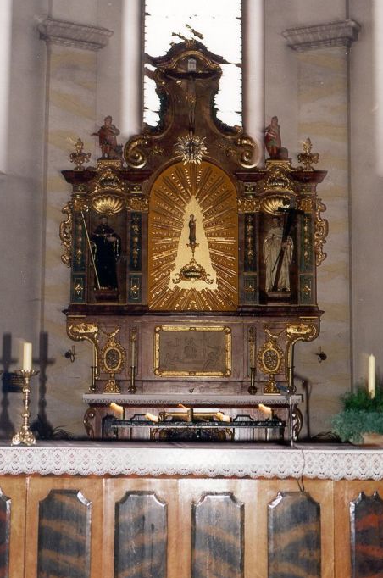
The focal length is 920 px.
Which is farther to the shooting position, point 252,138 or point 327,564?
point 252,138

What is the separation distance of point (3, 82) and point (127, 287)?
274 cm

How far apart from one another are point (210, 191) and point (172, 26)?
99.4 inches

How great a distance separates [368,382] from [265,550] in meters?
1.36

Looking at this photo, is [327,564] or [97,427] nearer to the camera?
[327,564]

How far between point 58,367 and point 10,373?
0.87 metres

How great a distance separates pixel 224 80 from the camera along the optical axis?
1177 centimetres

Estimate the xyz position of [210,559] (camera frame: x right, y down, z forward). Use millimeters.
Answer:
(123, 1742, 5942)

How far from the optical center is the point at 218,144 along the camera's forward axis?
35.4ft

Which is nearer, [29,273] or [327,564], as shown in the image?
[327,564]

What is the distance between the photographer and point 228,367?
1050 centimetres

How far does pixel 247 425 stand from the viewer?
6703mm

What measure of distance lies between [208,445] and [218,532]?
1.94ft

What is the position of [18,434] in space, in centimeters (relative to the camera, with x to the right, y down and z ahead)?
(-118, 99, 629)

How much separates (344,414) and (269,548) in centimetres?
105

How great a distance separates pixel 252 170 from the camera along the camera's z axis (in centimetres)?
1067

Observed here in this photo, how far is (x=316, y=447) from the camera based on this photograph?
6.22 metres

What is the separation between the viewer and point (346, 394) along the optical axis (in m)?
6.87

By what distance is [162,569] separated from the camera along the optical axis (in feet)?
19.5

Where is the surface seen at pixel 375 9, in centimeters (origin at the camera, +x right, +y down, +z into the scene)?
(221, -334, 1102)

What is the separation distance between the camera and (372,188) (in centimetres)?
1079
